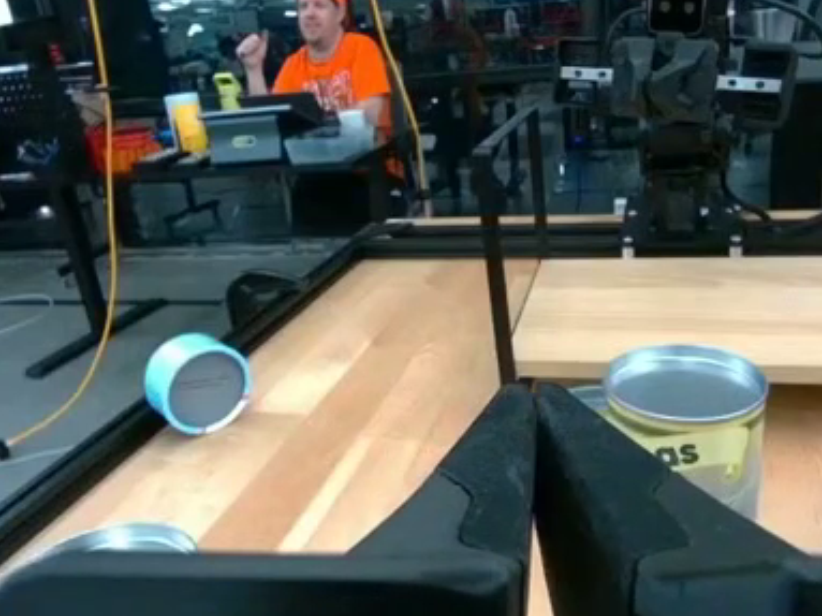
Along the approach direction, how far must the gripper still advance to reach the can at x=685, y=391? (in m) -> 0.160 meters.
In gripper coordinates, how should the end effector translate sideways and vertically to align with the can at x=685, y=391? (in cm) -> 8.2 centimeters to the right, 8.3 centimeters down.
